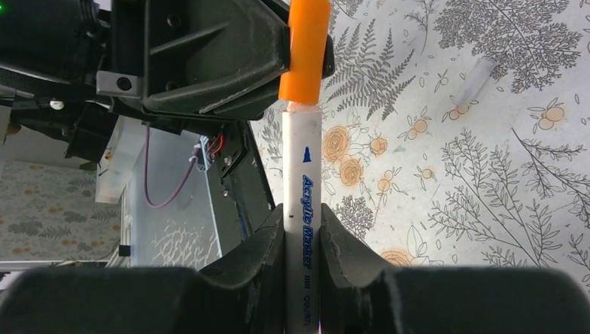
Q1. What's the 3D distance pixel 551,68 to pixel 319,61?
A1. 0.207 metres

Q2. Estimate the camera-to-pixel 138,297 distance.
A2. 0.033 metres

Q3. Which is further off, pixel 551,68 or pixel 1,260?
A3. pixel 1,260

